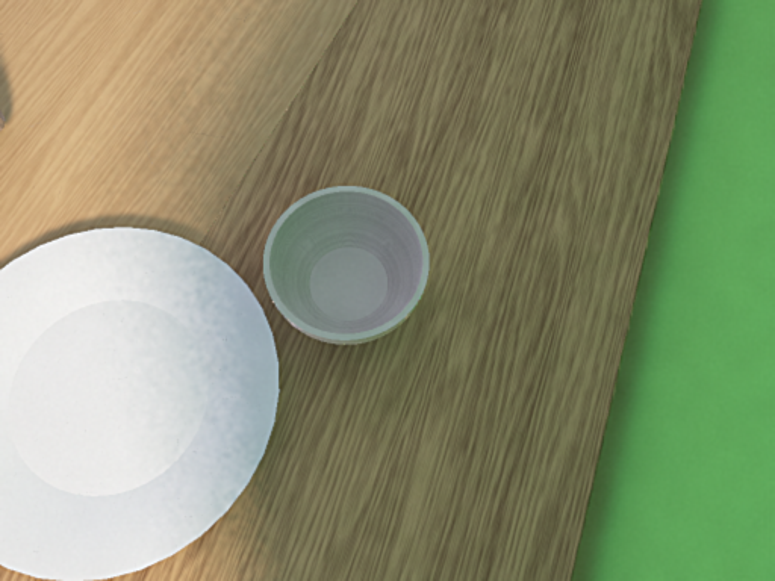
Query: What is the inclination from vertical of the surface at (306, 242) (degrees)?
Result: ~39 deg
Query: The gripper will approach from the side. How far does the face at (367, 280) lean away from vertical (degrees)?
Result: ~90 deg
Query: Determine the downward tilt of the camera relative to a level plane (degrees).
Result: ~71 deg
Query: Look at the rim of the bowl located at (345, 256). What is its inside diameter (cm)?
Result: ~9.7 cm
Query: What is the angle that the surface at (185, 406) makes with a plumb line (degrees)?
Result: ~90 deg
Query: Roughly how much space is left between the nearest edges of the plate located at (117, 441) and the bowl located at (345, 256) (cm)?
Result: ~1.3 cm
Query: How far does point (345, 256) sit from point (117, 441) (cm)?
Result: ~19.0 cm
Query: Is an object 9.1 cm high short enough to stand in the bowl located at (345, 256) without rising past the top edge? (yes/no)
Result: no
